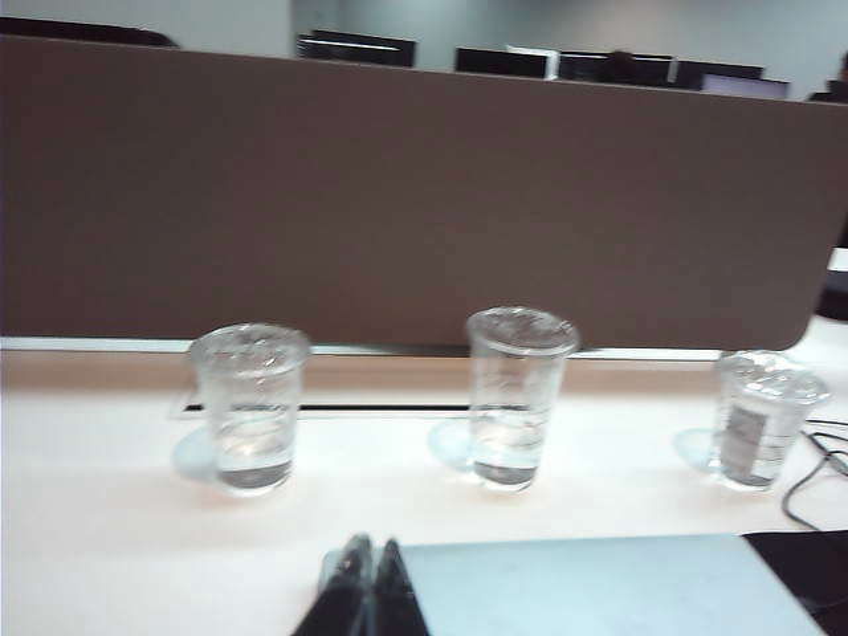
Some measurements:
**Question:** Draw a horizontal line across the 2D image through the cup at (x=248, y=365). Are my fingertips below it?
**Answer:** Yes.

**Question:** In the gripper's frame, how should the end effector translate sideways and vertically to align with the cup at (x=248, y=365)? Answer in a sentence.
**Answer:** Aligning the claw with the cup at (x=248, y=365) in the end effector's frame takes 14.1 centimeters left and 18.1 centimeters down.

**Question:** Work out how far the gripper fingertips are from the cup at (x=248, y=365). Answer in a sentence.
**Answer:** From the fingertips, the distance to the cup at (x=248, y=365) comes to 40.3 centimeters.

